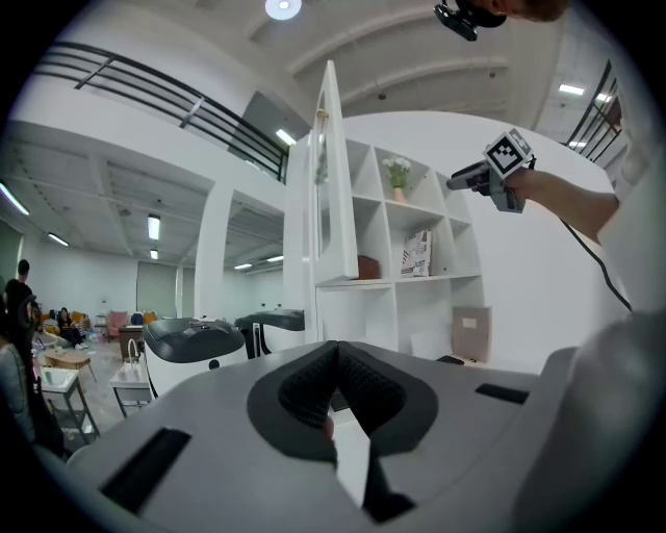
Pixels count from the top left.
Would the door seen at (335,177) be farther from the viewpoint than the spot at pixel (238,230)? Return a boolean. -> False
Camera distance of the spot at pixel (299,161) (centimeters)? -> 212.1 cm or so.
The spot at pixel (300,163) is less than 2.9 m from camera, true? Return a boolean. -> True
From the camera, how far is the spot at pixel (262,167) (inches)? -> 80.7 in or so.
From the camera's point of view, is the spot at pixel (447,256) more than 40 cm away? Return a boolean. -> True
